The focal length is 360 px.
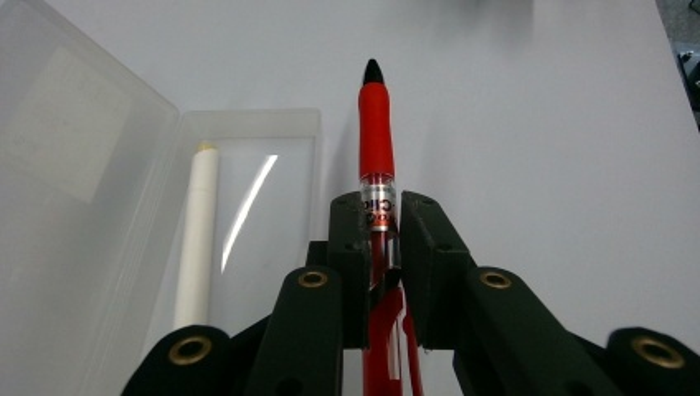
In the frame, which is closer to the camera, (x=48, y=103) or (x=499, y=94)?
(x=48, y=103)

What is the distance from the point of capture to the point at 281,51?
0.769 ft

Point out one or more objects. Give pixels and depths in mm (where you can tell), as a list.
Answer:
- white pen (197,240): 157 mm
- red pen (377,131): 106 mm
- open clear plastic case (124,205)

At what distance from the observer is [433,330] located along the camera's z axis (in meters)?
0.072

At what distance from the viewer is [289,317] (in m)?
0.057

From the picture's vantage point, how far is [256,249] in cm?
16.5

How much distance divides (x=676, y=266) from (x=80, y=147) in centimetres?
25.0

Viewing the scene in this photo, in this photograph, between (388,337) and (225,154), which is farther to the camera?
(225,154)

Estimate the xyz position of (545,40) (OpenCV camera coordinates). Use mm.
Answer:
(125, -101, 227)

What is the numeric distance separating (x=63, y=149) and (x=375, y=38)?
0.183 metres

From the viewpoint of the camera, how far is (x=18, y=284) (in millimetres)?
126

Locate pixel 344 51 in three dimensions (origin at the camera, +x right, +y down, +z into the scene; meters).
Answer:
(-0.004, -0.095, 0.231)

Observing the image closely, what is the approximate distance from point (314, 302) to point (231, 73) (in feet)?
0.669

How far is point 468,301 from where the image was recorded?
65mm

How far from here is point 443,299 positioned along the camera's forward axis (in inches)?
2.79

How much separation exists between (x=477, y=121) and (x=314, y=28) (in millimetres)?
129

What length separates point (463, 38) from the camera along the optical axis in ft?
0.759
